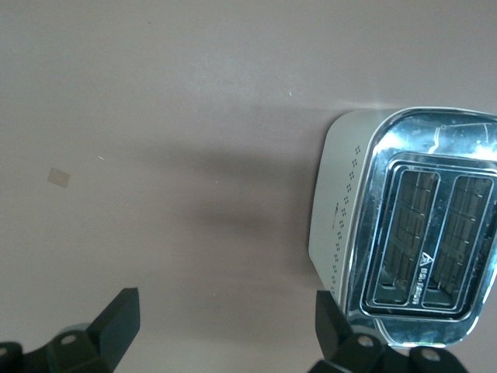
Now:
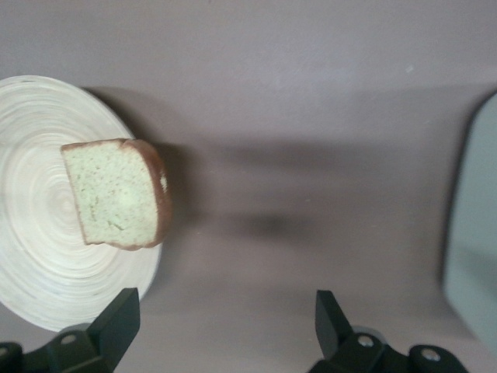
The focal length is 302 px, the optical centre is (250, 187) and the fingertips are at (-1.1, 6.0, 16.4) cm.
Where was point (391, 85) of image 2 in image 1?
[278, 103]
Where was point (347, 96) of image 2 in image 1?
[248, 107]
